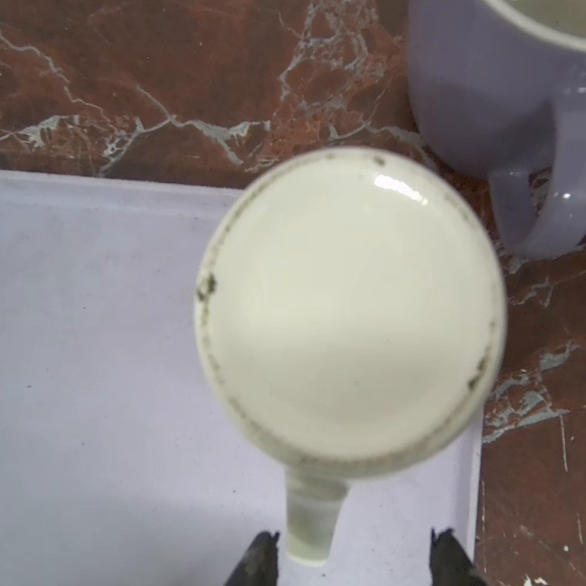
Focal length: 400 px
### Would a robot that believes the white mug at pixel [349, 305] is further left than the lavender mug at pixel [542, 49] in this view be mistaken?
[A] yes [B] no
[B]

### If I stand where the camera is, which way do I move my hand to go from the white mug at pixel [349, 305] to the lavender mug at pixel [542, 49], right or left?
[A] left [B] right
[B]

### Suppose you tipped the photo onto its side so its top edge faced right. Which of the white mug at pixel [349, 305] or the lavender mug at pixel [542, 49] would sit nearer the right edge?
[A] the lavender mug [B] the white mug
[A]

